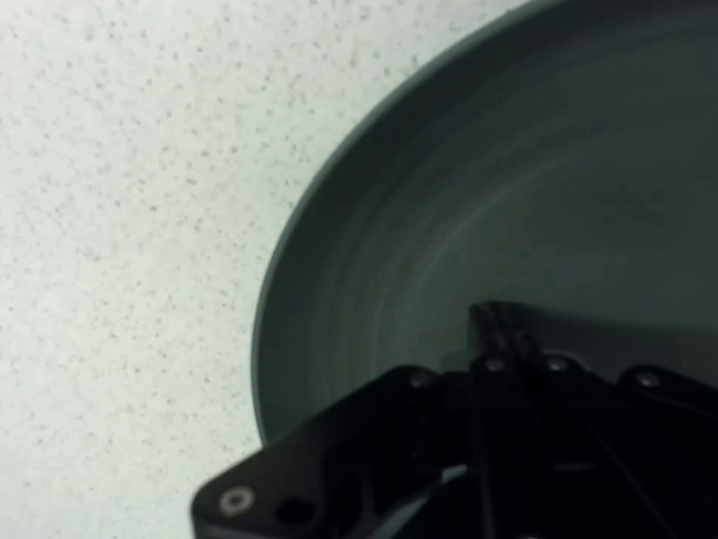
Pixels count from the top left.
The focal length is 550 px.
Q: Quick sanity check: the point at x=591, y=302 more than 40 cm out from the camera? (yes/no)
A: No.
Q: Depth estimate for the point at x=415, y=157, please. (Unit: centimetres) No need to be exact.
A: ~16 cm.
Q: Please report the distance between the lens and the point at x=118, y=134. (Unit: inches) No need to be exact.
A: ~7 in.
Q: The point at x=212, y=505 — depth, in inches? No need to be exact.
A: ~3 in.
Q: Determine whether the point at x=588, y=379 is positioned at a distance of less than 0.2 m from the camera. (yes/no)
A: Yes.
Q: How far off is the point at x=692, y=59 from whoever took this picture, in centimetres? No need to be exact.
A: ~14 cm.
